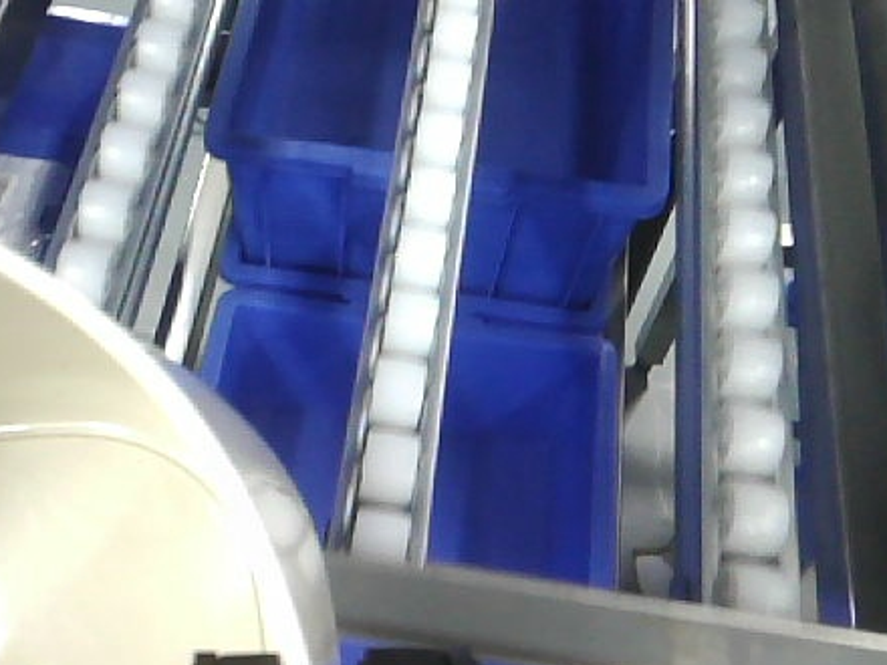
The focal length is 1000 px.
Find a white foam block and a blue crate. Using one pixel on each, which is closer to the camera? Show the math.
White foam block: pixel (392, 454), depth ~ 41.5 cm
Blue crate: pixel (575, 150), depth ~ 82.3 cm
Depths: 41.5 < 82.3
Closer: white foam block
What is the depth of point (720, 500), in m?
0.416
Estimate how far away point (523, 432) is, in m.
0.982
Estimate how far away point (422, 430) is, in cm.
42.3
